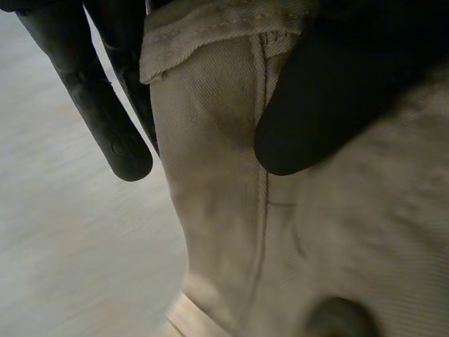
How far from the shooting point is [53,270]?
1.969ft

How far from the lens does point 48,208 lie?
0.647 metres

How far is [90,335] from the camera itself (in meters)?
0.550

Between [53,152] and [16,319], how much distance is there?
327mm

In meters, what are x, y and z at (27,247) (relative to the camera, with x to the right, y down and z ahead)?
(-0.380, 0.153, 0.620)

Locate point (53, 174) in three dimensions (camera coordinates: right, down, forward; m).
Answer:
(-0.355, 0.013, 0.672)

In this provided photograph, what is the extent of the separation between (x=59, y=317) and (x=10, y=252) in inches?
6.64

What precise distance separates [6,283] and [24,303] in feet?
0.189

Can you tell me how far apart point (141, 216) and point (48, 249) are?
0.192 metres

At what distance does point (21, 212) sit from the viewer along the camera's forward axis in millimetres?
648

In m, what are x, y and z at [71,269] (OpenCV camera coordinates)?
(-0.285, 0.187, 0.598)

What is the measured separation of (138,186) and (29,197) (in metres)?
0.229

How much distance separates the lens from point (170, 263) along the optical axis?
0.583 meters

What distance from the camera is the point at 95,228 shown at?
62.2cm

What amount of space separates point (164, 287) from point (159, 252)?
0.061 meters

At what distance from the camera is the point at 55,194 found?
656 mm

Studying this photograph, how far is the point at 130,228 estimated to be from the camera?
615mm

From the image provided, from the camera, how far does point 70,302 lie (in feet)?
1.888
